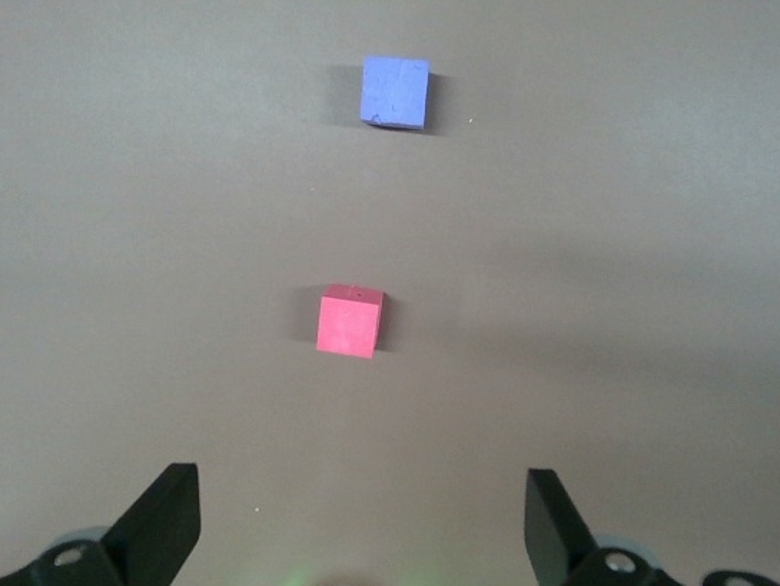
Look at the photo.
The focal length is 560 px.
1. With respect to the red-pink cube near (351,308), does the block near (395,83) appear down or up in the frame? Answer in JSON.
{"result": "up"}
2. In the robot's view, is the block near (395,83) wider than 30 mm? Answer in JSON.
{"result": true}
3. Is the red-pink cube near (351,308) narrow enough for the fingers, given they open to 40 mm? Answer in JSON.
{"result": false}
